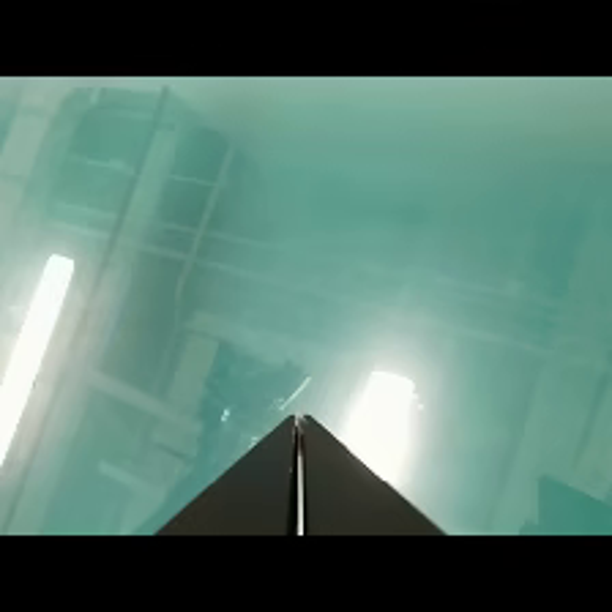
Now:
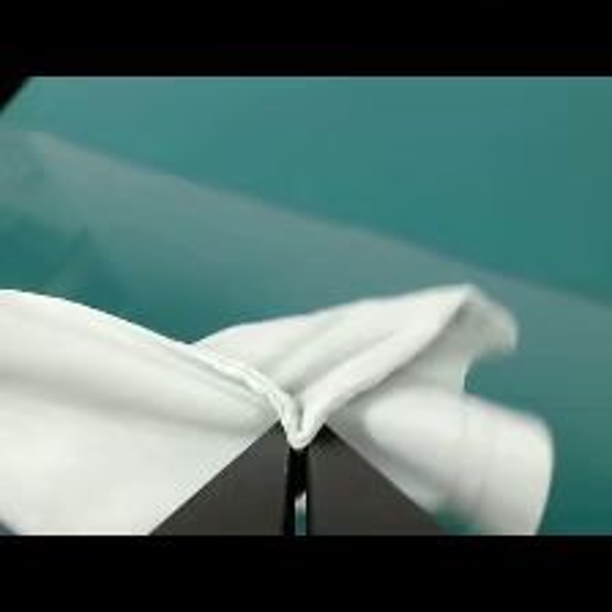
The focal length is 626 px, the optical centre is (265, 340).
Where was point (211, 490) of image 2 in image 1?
on the gripper
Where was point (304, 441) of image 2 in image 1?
moved
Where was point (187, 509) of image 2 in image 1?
on the gripper
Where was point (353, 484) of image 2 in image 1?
on the gripper
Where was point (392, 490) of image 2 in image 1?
on the gripper
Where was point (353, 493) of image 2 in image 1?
on the gripper
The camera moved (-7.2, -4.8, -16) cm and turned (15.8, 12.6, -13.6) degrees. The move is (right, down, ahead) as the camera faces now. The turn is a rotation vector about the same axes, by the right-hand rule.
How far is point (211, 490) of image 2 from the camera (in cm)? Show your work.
Same point in image 1: it moves with the camera, so can't triangulate
Depth by eye ~ 12.2 cm
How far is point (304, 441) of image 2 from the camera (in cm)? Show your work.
Same point in image 1: it moved, so can't triangulate
Depth by eye ~ 14.8 cm
